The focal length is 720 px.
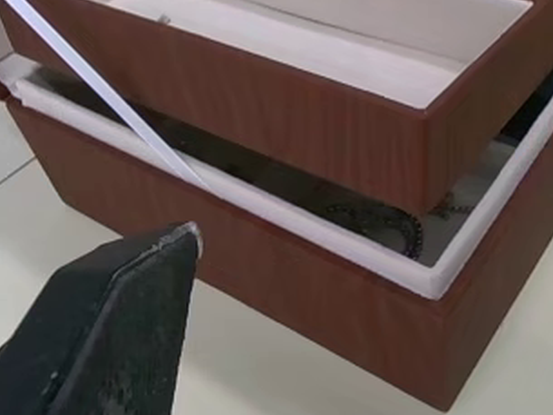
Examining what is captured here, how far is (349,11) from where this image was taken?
0.226 m

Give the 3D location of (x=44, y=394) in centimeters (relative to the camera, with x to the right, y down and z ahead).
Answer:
(-1.9, 1.5, 6.3)

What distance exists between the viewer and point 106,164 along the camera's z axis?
23.1 cm

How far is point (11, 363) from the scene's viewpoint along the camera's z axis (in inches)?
2.63

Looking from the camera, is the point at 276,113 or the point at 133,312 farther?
the point at 276,113

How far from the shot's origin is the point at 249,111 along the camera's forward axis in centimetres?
18.6

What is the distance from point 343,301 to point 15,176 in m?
0.178

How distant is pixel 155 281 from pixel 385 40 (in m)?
0.158

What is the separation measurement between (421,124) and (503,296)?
0.078m

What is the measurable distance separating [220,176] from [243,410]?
0.233ft

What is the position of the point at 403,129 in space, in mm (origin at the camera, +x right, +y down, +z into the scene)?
(28, -17, 154)

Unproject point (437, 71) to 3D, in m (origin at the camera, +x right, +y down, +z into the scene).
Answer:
(0.048, -0.040, 0.208)

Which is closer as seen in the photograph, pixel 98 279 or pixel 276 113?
pixel 98 279

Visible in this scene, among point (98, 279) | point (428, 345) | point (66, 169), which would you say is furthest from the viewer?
point (66, 169)

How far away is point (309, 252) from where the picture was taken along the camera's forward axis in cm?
18.3

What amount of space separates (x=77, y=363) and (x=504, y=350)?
17.3 cm

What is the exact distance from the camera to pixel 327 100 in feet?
0.537

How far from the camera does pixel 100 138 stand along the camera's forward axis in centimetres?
22.6

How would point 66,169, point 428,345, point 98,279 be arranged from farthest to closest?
point 66,169 → point 428,345 → point 98,279

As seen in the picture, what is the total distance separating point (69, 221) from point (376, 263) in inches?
6.15

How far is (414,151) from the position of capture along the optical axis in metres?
0.156

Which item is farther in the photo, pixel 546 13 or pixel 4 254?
pixel 4 254

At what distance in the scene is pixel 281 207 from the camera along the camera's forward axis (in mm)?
185
